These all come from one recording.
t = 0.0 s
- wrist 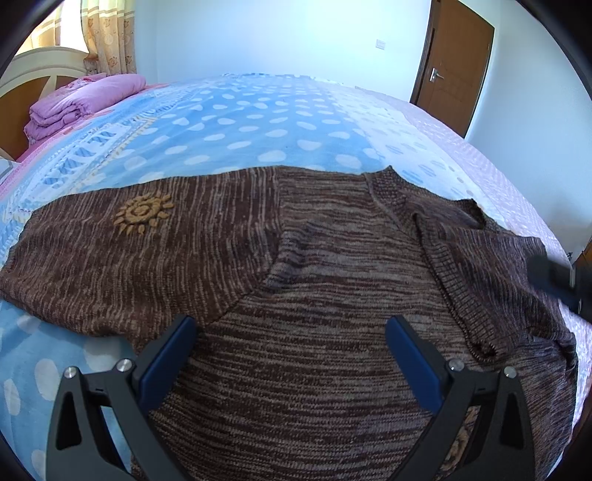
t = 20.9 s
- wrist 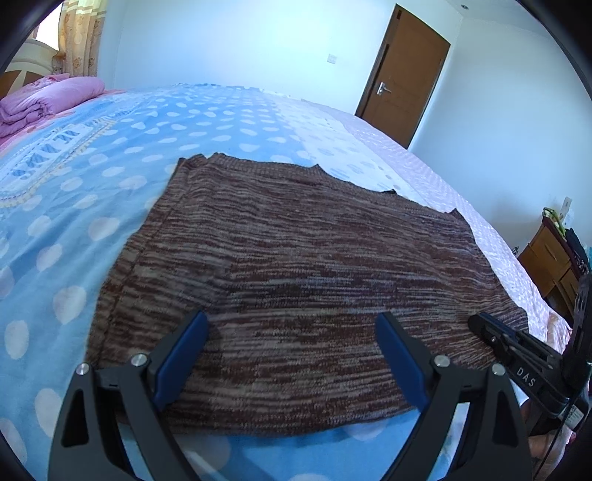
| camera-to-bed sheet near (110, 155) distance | 0.218 m |
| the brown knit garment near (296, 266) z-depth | 0.140 m |
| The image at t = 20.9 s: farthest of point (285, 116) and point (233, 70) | point (233, 70) |
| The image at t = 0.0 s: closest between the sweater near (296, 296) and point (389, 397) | point (389, 397) |
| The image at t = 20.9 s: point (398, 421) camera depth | 0.090 m |
